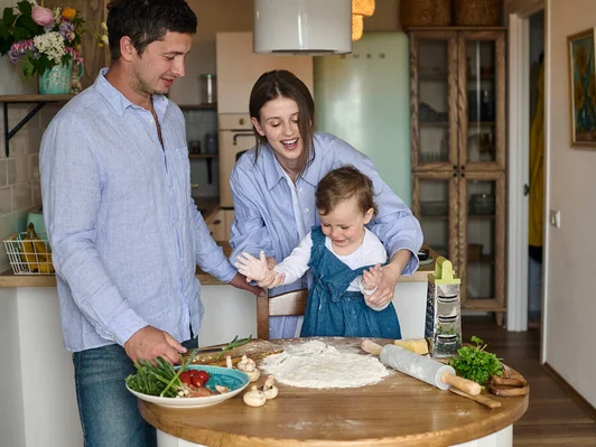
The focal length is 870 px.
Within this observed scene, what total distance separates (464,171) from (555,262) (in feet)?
4.75

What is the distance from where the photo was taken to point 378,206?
2714 mm

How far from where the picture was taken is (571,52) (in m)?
4.58

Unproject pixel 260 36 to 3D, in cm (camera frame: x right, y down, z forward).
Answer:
(-12, -59, 276)

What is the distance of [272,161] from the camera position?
9.01ft

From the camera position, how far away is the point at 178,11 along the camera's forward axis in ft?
7.10

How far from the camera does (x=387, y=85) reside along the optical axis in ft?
20.7

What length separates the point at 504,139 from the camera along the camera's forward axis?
6200 mm

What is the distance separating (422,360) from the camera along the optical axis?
204cm

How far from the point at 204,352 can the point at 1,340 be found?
1227mm

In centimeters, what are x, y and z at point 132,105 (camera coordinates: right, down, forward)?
(-43, -30, 225)

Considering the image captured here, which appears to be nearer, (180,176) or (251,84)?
(180,176)

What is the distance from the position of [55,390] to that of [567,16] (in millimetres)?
3272

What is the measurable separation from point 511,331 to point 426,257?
9.13ft

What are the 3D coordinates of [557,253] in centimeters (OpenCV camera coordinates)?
(148, 17, 496)

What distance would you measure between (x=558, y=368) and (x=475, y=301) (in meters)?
1.49

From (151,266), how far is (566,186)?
3.15 meters

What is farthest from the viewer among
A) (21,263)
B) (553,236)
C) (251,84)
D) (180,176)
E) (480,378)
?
(251,84)

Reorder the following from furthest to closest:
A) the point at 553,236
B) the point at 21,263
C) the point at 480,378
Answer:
the point at 553,236, the point at 21,263, the point at 480,378

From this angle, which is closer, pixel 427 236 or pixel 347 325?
pixel 347 325

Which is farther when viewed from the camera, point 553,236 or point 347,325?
point 553,236

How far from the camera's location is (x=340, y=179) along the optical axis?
253 cm

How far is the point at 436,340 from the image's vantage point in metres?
2.20
